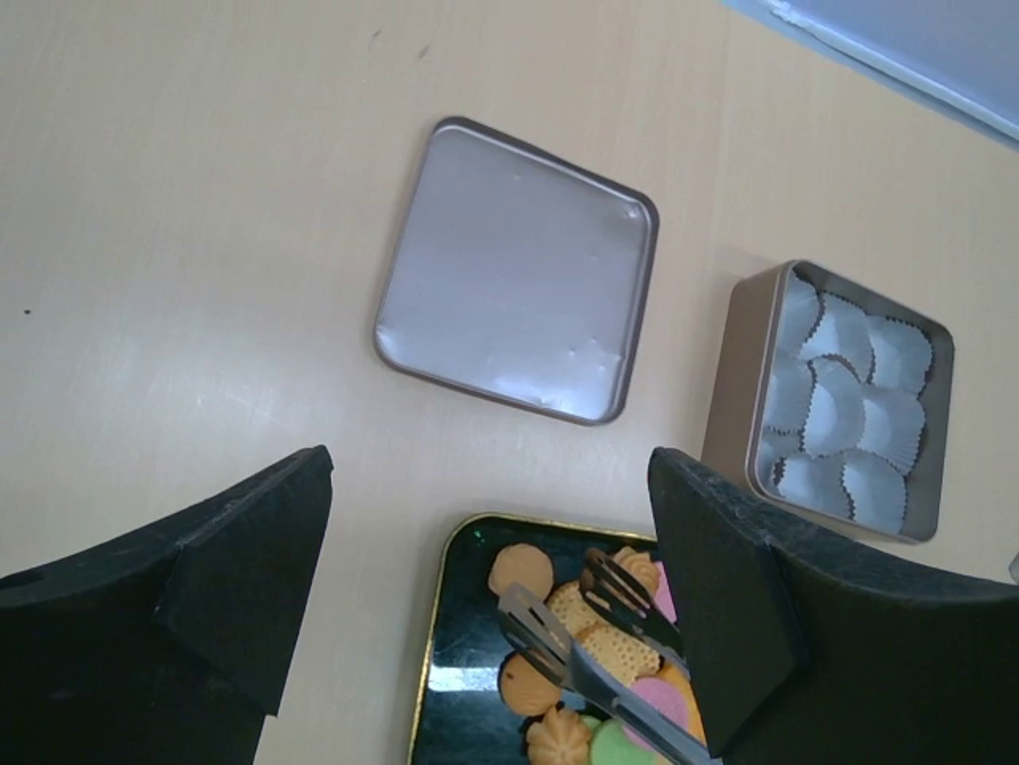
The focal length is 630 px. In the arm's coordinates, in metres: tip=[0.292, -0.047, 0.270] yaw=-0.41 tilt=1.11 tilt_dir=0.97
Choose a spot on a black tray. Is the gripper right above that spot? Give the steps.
Black tray: pixel (465, 725)
Going straight down, the gripper lands at: (363, 490)
Gap right in the image ≈ 0.068 m
Gap up in the image ≈ -0.147 m
Image right, in the arm's axes = (cos(yaw), sin(yaw)) = (cos(-0.41), sin(-0.41)) = (0.917, -0.399)
Image up, in the arm's axes = (-sin(yaw), cos(yaw)) = (0.399, 0.917)
Move = gap right * image right + gap up * image up = 0.068 * (0.917, -0.399) + (-0.147) * (0.399, 0.917) = (0.004, -0.162) m
Goal = tip + move = (0.292, -0.047) + (0.004, -0.162) = (0.296, -0.209) m
Distance to move = sqrt(0.004^2 + (-0.162)^2) = 0.162 m
Lined up (within 0.02 m)? 0.162 >= 0.02, so no
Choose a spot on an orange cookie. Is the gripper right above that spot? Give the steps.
Orange cookie: pixel (521, 564)
Going straight down, the gripper lands at: (363, 490)
Gap right in the image ≈ 0.100 m
Gap up in the image ≈ -0.048 m
Image right, in the arm's axes = (cos(yaw), sin(yaw)) = (cos(-0.41), sin(-0.41)) = (0.917, -0.399)
Image up, in the arm's axes = (-sin(yaw), cos(yaw)) = (0.399, 0.917)
Move = gap right * image right + gap up * image up = 0.100 * (0.917, -0.399) + (-0.048) * (0.399, 0.917) = (0.073, -0.084) m
Goal = tip + move = (0.292, -0.047) + (0.073, -0.084) = (0.365, -0.131) m
Distance to move = sqrt(0.073^2 + (-0.084)^2) = 0.111 m
Lined up (within 0.02 m)? 0.111 >= 0.02, so no
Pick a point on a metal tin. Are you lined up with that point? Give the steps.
Metal tin: pixel (515, 298)
Going straight down, the gripper lands at: (363, 490)
Gap right in the image ≈ 0.101 m
Gap up in the image ≈ 0.134 m
Image right, in the arm's axes = (cos(yaw), sin(yaw)) = (cos(-0.41), sin(-0.41)) = (0.917, -0.399)
Image up, in the arm's axes = (-sin(yaw), cos(yaw)) = (0.399, 0.917)
Move = gap right * image right + gap up * image up = 0.101 * (0.917, -0.399) + 0.134 * (0.399, 0.917) = (0.146, 0.083) m
Goal = tip + move = (0.292, -0.047) + (0.146, 0.083) = (0.438, 0.036) m
Distance to move = sqrt(0.146^2 + 0.083^2) = 0.168 m
Lined up (within 0.02 m)? 0.168 >= 0.02, so no
